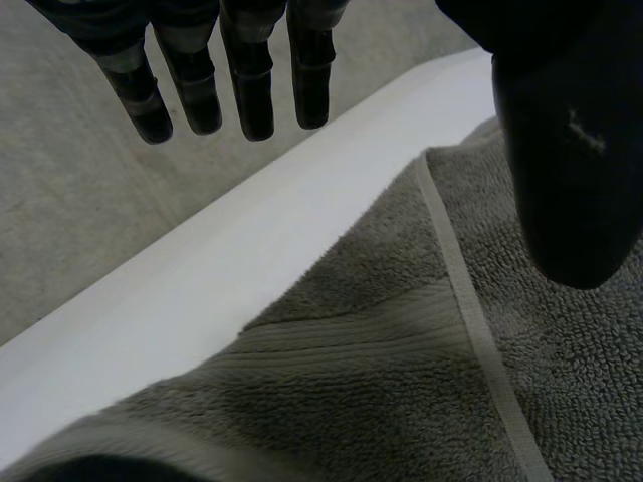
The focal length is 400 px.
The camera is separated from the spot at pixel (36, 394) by 35.2 cm.
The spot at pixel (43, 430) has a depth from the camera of 29.5 cm.
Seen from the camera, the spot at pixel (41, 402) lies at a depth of 33.5 cm.
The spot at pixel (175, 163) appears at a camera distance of 62.7 cm.
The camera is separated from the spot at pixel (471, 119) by 45.3 cm.
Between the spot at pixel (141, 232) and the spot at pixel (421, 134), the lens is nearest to the spot at pixel (421, 134).
